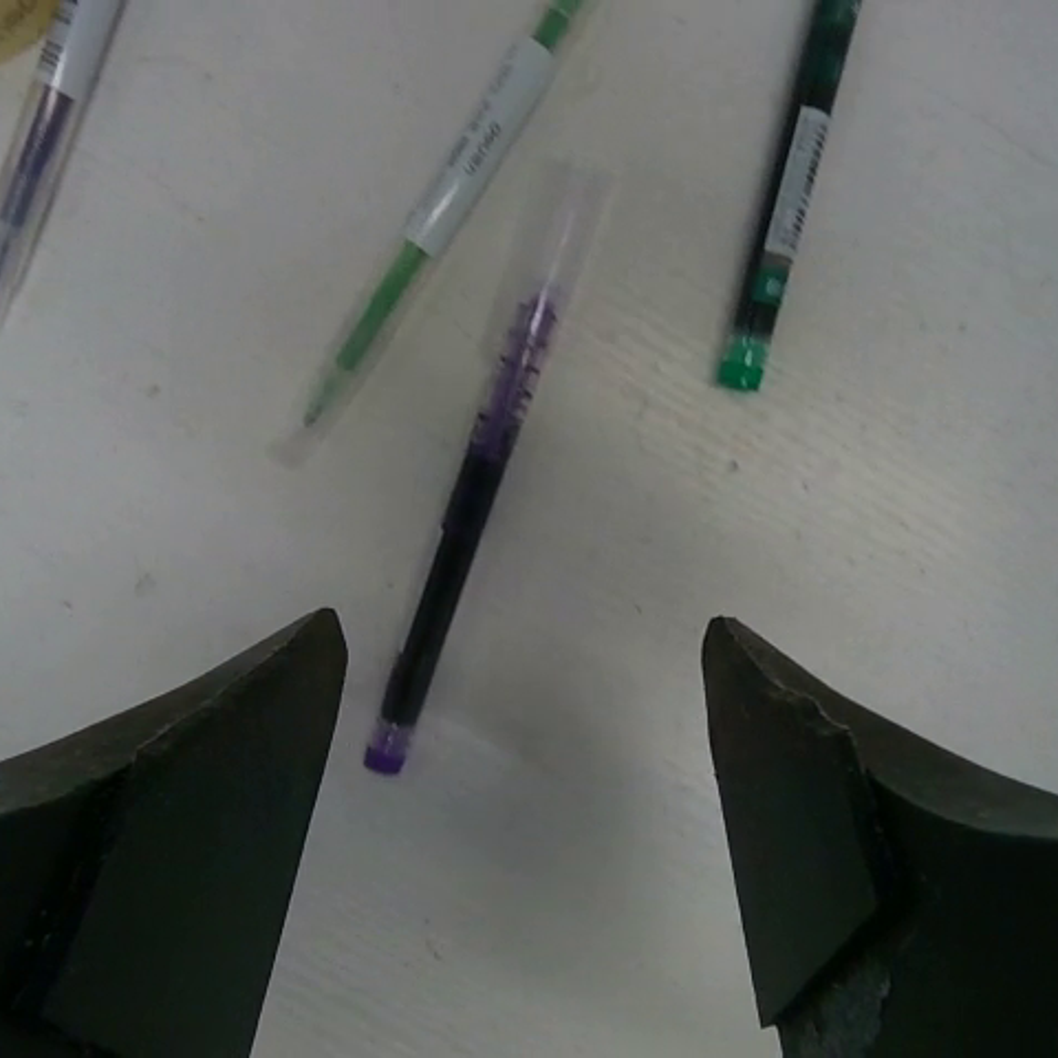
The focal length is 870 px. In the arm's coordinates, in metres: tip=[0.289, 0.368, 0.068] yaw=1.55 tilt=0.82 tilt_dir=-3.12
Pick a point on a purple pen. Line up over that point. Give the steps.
Purple pen: at (470, 530)
Where the gripper would land: (539, 600)
Error right in the picture ≈ -0.015 m
Error up in the picture ≈ 0.016 m
Picture right, in the arm's axes = (cos(yaw), sin(yaw)) = (cos(1.55), sin(1.55)) = (0.021, 1.000)
Picture up, in the arm's axes = (-sin(yaw), cos(yaw)) = (-1.000, 0.021)
Move = error right · picture right + error up · picture up = -0.015 · (0.021, 1.000) + 0.016 · (-1.000, 0.021) = (-0.016, -0.015) m
Goal = tip + move = (0.289, 0.368) + (-0.016, -0.015) = (0.273, 0.353) m
Length of the move = √((-0.016)² + (-0.015)²) = 0.022 m
Lined up before moving (within 0.02 m)? 0.022 ≥ 0.02, so no
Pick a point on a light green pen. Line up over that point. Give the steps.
Light green pen: at (437, 221)
Where the gripper would land: (539, 600)
Error right in the picture ≈ -0.023 m
Error up in the picture ≈ 0.084 m
Picture right, in the arm's axes = (cos(yaw), sin(yaw)) = (cos(1.55), sin(1.55)) = (0.021, 1.000)
Picture up, in the arm's axes = (-sin(yaw), cos(yaw)) = (-1.000, 0.021)
Move = error right · picture right + error up · picture up = -0.023 · (0.021, 1.000) + 0.084 · (-1.000, 0.021) = (-0.084, -0.021) m
Goal = tip + move = (0.289, 0.368) + (-0.084, -0.021) = (0.205, 0.347) m
Length of the move = √((-0.084)² + (-0.021)²) = 0.087 m
Lined up before moving (within 0.02 m)? 0.087 ≥ 0.02, so no
